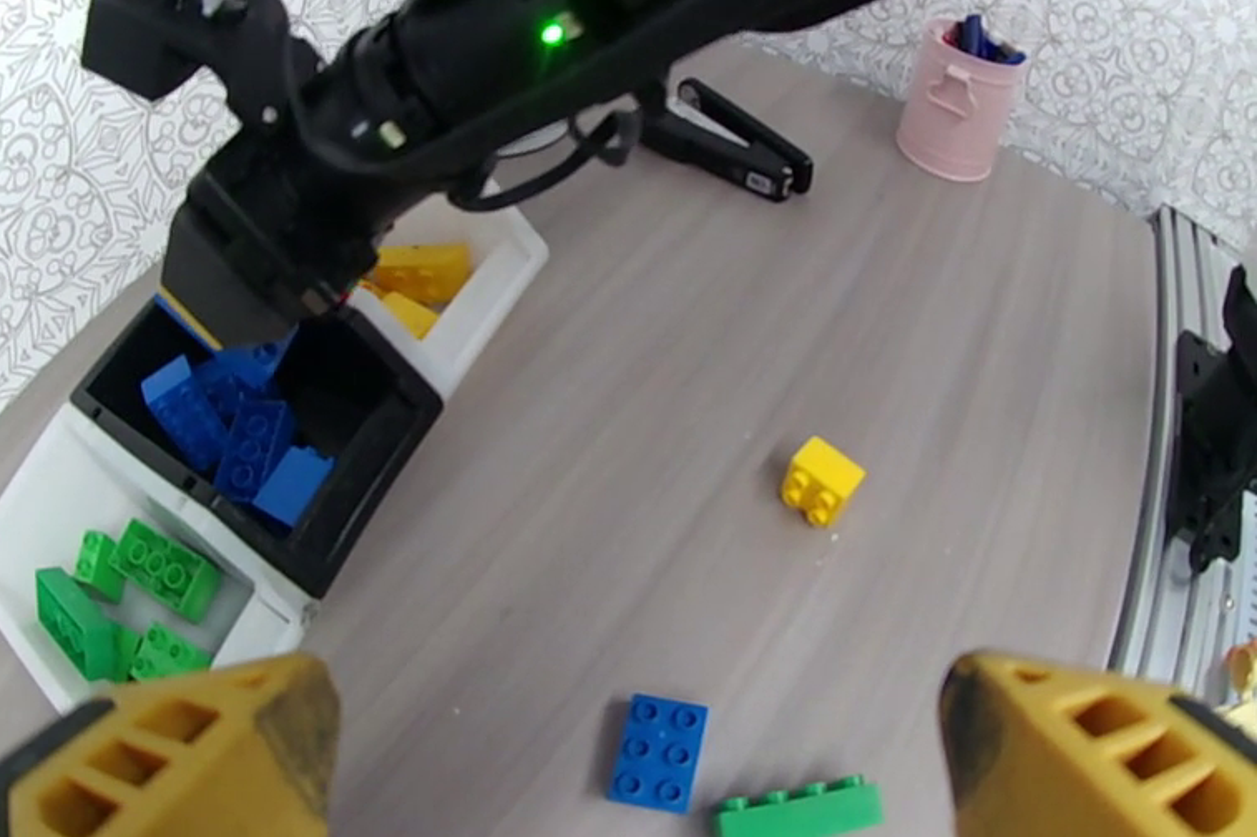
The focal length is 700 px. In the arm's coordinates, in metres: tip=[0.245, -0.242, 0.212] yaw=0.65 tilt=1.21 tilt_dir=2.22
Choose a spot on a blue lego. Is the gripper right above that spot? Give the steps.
Blue lego: pixel (660, 751)
Going straight down, the gripper lands at: (631, 815)
Gap right in the picture ≈ 0.012 m
Gap up in the picture ≈ 0.026 m
Picture right, in the arm's axes = (cos(yaw), sin(yaw)) = (cos(0.65), sin(0.65)) = (0.796, 0.605)
Picture up, in the arm's axes = (-sin(yaw), cos(yaw)) = (-0.605, 0.796)
Move = gap right * picture right + gap up * picture up = 0.012 * (0.796, 0.605) + 0.026 * (-0.605, 0.796) = (-0.006, 0.028) m
New position = tip + move = (0.245, -0.242) + (-0.006, 0.028) = (0.239, -0.214) m
Length of the move = sqrt((-0.006)^2 + 0.028^2) = 0.029 m
Lined up (within 0.02 m)? 0.029 >= 0.02, so no
